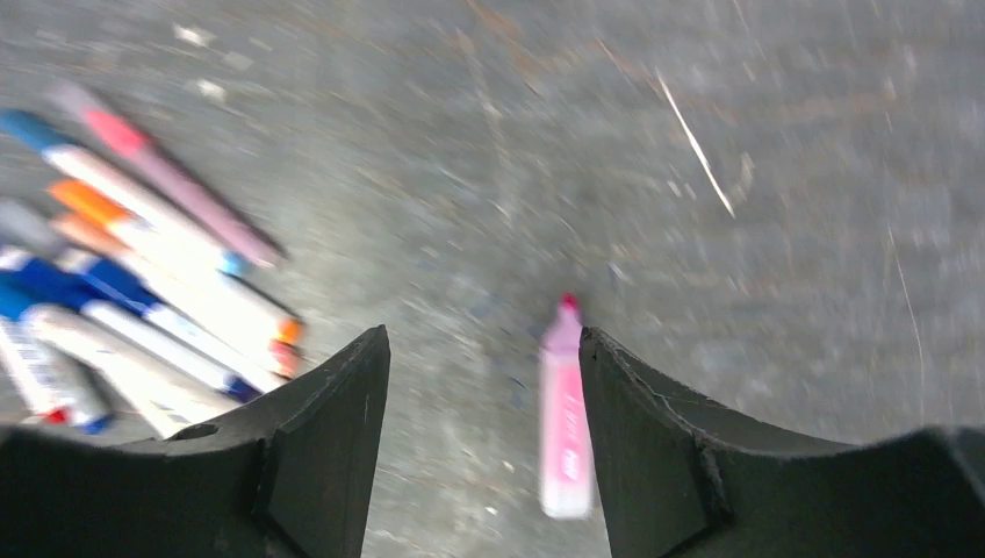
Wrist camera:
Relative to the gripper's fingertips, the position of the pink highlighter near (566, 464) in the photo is lower.
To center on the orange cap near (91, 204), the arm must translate left.
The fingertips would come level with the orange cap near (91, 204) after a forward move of 3.4 inches.
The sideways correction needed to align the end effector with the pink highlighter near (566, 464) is 1.4 inches to the right.
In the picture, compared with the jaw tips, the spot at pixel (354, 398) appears lower.
